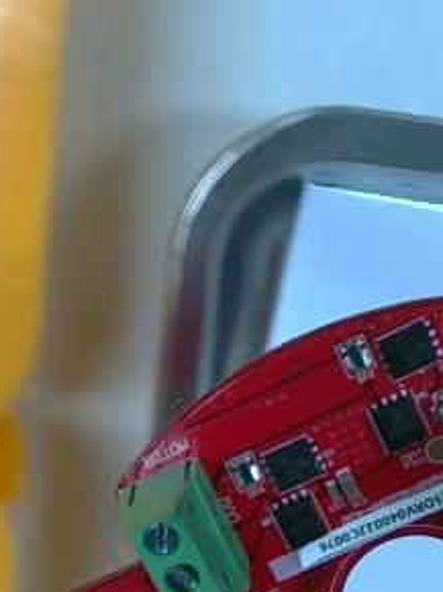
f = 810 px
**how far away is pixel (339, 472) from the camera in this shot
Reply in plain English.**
That's 10.4 centimeters.

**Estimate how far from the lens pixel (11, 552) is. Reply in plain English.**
Roughly 16.8 centimeters.

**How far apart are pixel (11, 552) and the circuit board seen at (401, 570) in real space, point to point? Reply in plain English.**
Looks like 13.3 centimeters.

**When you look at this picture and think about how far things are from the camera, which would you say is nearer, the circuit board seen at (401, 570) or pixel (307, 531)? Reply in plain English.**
Pixel (307, 531) is closer to the camera.

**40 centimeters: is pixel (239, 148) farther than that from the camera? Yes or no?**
No

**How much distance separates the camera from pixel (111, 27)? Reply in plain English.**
Looks like 21.1 centimeters.

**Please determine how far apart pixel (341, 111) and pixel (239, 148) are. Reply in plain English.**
Approximately 2.5 centimeters.

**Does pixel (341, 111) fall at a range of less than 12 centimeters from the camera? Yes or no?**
No

